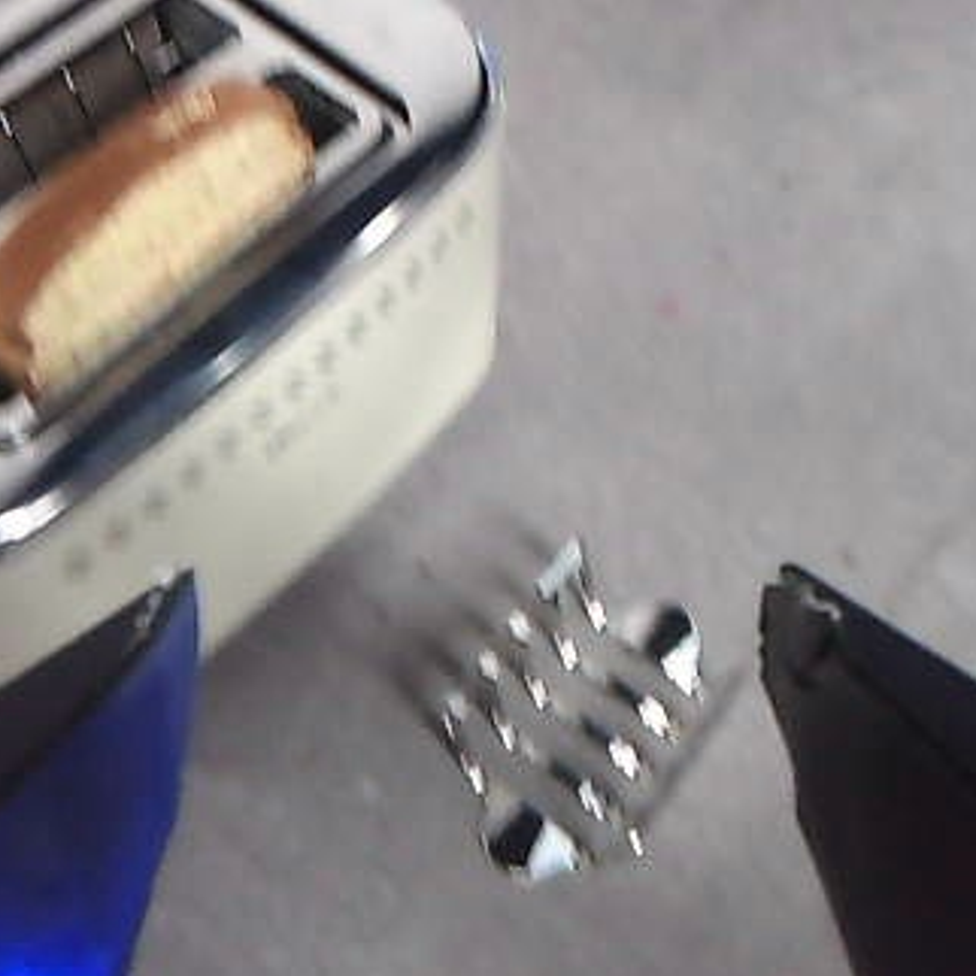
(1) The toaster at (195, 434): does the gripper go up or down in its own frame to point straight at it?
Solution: Move down.
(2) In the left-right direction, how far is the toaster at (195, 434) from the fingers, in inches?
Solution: Best guess: 3.2 inches left.
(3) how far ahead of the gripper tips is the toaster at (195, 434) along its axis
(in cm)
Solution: 24.1 centimetres.
